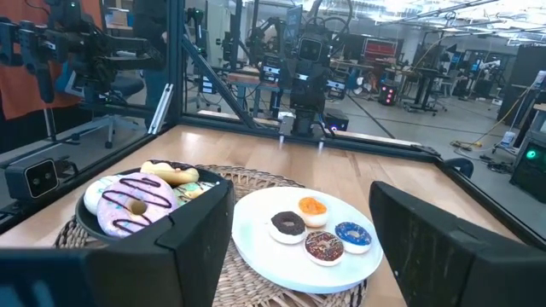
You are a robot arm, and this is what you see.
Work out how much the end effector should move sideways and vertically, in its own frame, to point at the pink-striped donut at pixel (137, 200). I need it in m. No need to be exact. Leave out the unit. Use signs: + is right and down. -0.17, 0.11
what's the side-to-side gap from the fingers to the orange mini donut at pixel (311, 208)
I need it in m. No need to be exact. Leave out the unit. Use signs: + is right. 0.04
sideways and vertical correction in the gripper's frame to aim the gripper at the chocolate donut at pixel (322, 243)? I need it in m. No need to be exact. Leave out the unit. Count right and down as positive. 0.05, 0.17
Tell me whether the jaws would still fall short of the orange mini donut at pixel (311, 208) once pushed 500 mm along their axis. No.
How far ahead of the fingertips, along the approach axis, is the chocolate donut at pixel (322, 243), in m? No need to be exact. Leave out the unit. 0.18
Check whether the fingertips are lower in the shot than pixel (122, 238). No.
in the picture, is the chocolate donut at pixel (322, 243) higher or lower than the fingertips Lower.
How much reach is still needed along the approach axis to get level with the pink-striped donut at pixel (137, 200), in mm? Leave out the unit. 178
